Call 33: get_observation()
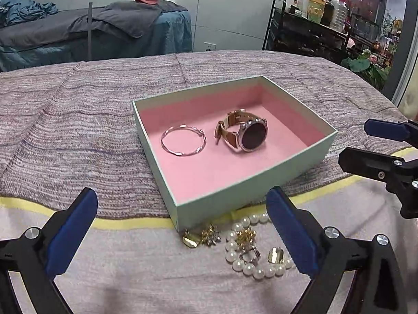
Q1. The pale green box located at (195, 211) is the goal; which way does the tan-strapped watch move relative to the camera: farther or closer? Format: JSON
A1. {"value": "closer"}

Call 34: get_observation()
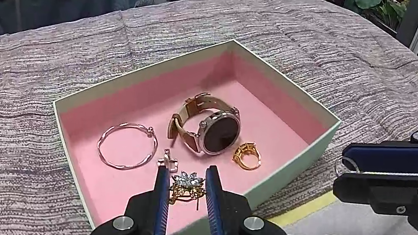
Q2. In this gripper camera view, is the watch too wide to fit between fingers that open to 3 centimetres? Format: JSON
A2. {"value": true}

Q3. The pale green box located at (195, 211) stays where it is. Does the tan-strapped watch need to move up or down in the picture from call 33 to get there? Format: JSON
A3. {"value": "down"}

